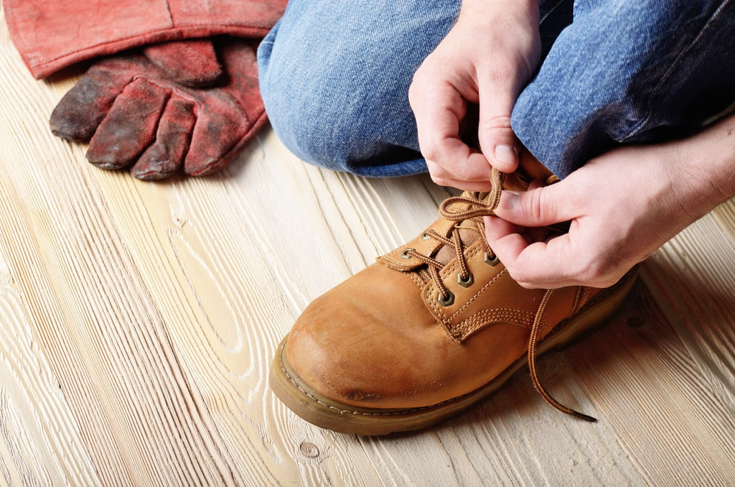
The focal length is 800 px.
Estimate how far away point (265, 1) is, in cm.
75.8
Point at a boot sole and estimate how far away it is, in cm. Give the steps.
Position in the image: (440, 410)
Edge pixels: (296, 414), (631, 286)
Span in the image = √((631 - 296)² + (414 - 286)²) = 359 px
True span ≈ 25.3 cm
Distance from the camera = focal length · true span / span in the image = 800 · 25.3 / 359 = 56.4 cm
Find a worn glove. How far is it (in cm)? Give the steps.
Position in the image: (164, 111)
Edge pixels: (51, 124), (261, 99)
Span in the image = √((261 - 51)² + (124 - 99)²) = 211 px
True span ≈ 18.6 cm
Distance from the camera = focal length · true span / span in the image = 800 · 18.6 / 211 = 70.5 cm
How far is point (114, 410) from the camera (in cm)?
58.8
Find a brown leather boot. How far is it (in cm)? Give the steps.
Position in the image: (429, 329)
Edge pixels: (273, 391), (632, 273)
Span in the image = √((632 - 273)² + (391 - 273)²) = 378 px
True span ≈ 26.3 cm
Distance from the camera = focal length · true span / span in the image = 800 · 26.3 / 378 = 55.7 cm
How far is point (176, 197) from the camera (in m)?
0.68
